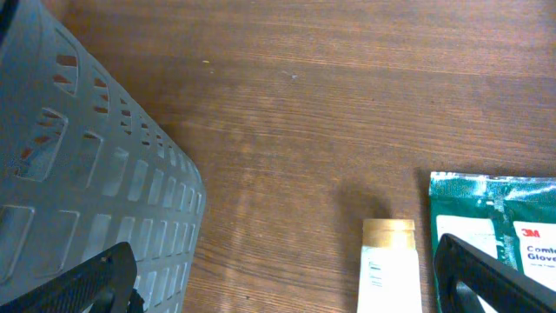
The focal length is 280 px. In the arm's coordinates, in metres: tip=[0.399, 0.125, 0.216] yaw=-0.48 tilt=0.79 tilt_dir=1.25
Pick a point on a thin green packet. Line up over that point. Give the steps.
Thin green packet: at (493, 209)
Spot straight below the gripper: (310, 252)
Offset right in the image ≈ 0.184 m
Offset up in the image ≈ 0.041 m
Image right, in the arm's axes = (cos(yaw), sin(yaw)) = (cos(-0.48), sin(-0.48)) = (0.887, -0.462)
Image up, in the arm's axes = (-sin(yaw), cos(yaw)) = (0.462, 0.887)
Move = offset right × image right + offset up × image up = 0.184 × (0.887, -0.462) + 0.041 × (0.462, 0.887) = (0.182, -0.049) m
New position = tip + move = (0.399, 0.125) + (0.182, -0.049) = (0.581, 0.076) m
Distance to move = √(0.182² + (-0.049)²) = 0.188 m
Lined up already (within 0.02 m)? 0.188 ≥ 0.02, so no
